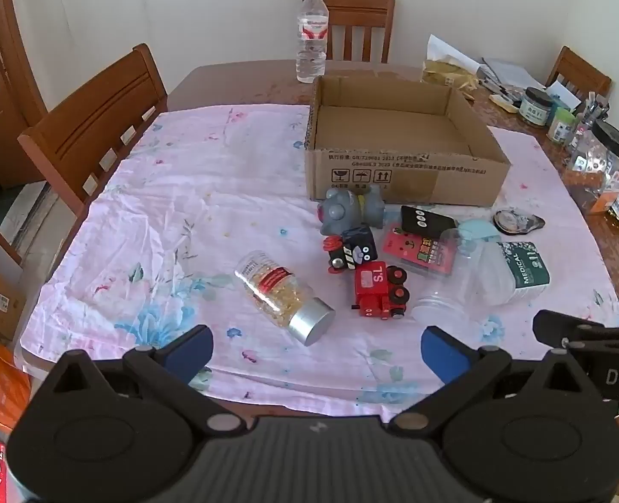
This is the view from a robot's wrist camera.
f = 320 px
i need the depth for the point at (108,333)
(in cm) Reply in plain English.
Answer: Roughly 27.5 centimeters.
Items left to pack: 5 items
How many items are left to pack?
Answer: 5 items
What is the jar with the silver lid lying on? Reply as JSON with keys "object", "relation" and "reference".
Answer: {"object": "jar with silver lid", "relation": "on", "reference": "floral tablecloth"}
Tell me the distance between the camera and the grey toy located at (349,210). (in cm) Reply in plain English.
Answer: Looks like 33.2 centimeters.
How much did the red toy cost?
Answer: Can't tell from the photo.
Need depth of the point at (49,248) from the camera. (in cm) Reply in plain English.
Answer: I'd estimate 127.9 centimeters.
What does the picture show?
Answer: A robot gripper faces a table with a floral cloth, holding small toys, clear containers, a jar and an open cardboard box, with wooden chairs around it.
